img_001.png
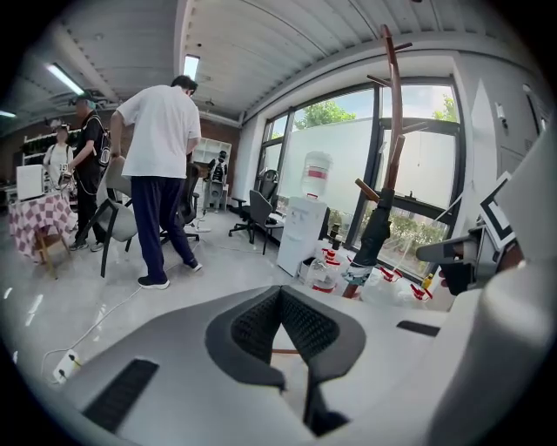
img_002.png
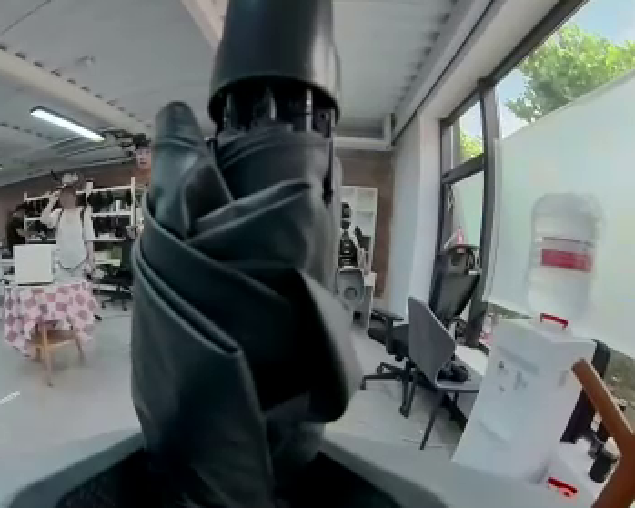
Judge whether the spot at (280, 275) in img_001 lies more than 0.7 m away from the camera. yes
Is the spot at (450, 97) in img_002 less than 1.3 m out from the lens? no
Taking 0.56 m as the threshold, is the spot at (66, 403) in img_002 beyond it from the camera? yes
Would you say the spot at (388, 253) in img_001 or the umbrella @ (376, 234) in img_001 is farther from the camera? the spot at (388, 253) in img_001
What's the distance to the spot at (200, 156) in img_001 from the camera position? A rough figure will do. Somewhere near 3.0 m.
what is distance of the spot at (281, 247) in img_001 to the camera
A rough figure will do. About 1.5 m from the camera.
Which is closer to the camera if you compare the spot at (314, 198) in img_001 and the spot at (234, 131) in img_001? That's the spot at (314, 198) in img_001.
